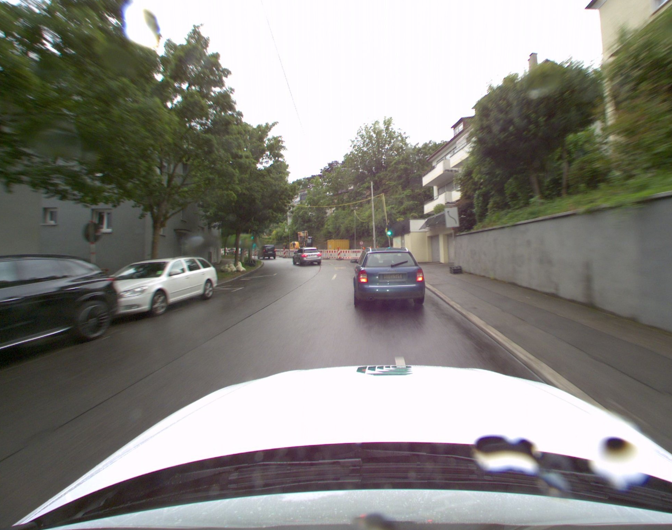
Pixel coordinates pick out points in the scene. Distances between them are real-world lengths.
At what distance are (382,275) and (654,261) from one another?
4.64m

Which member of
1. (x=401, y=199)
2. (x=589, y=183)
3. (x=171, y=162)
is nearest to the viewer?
(x=589, y=183)

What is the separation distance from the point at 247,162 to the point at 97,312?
9.14 m

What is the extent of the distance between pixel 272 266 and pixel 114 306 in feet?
71.9

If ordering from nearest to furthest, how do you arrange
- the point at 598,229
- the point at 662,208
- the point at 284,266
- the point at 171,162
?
1. the point at 662,208
2. the point at 598,229
3. the point at 171,162
4. the point at 284,266

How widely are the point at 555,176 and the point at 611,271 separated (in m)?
8.49

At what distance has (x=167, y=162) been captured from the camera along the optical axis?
12545 mm

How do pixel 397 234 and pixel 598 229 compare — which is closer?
pixel 598 229

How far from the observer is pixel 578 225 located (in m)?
6.32

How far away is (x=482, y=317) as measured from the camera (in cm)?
611

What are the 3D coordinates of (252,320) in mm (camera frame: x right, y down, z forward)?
(-1654, 1104, 7355)

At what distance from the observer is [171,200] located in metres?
16.3

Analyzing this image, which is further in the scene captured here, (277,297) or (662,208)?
(277,297)

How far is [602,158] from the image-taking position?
20.9 feet

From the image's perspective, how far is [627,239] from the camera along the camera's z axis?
5.04 metres

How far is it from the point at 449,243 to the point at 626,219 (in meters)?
17.6

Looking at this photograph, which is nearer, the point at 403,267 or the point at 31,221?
the point at 403,267

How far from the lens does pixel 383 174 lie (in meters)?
44.6

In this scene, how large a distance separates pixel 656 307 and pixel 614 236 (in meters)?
1.38

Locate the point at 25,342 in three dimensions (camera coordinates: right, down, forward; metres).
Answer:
(-4.57, 1.11, 5.80)

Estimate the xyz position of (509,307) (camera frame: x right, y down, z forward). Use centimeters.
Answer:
(369, 89, 671)

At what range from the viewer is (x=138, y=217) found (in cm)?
1616

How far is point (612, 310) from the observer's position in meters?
5.47
